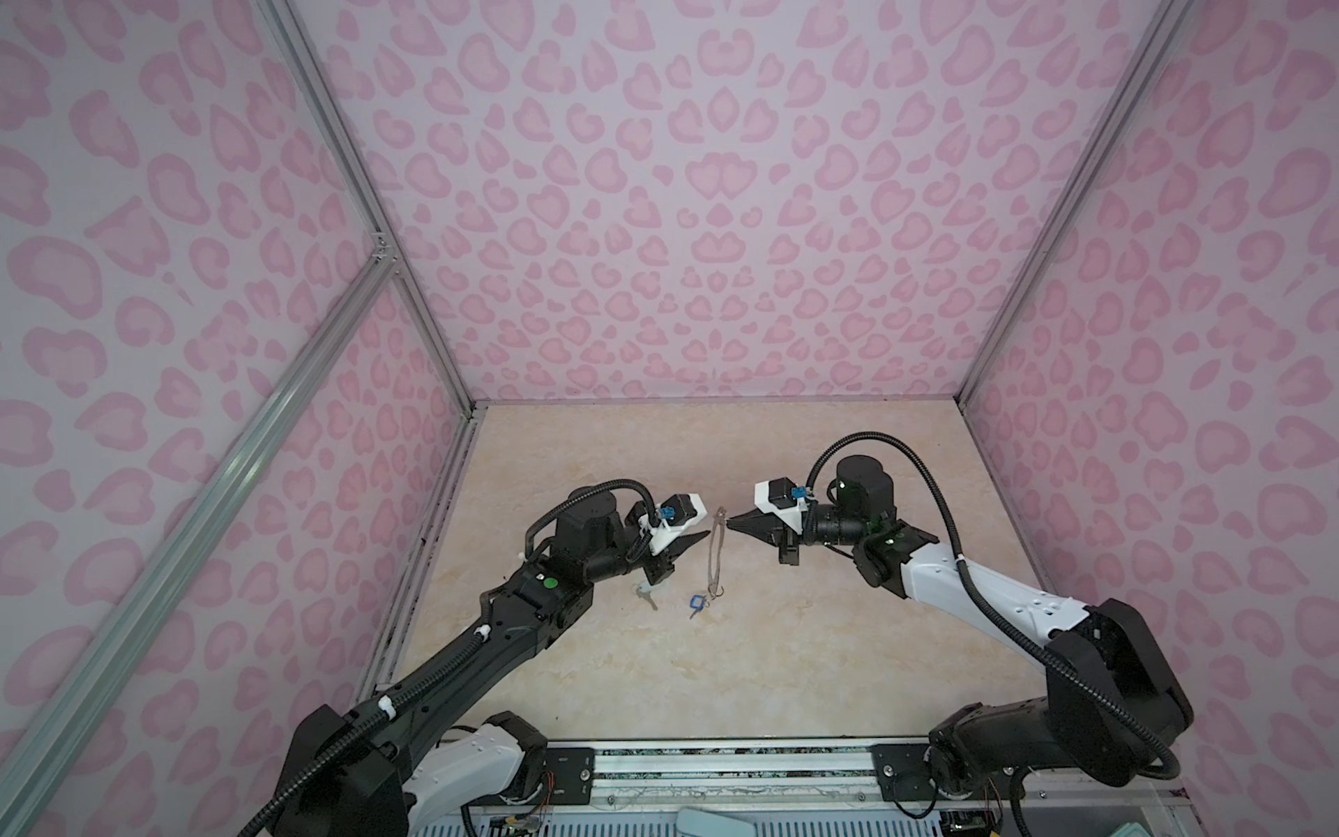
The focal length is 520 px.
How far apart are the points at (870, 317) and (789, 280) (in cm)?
20.5
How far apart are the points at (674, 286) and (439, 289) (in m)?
0.464
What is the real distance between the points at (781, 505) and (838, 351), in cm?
63.1
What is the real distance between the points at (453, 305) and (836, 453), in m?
0.845
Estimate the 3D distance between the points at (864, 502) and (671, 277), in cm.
61.1
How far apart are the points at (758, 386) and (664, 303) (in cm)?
31.3
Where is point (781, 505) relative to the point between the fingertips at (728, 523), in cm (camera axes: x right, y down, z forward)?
5.9, -3.8, -10.3
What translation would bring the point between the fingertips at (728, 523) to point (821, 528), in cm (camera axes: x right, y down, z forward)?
12.0, -0.2, -5.9
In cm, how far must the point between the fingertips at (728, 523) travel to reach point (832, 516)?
14.7
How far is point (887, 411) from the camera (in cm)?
121.8
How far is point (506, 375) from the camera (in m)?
1.213
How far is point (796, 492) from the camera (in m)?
0.647
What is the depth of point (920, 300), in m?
1.071
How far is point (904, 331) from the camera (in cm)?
113.0
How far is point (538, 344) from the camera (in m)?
1.145
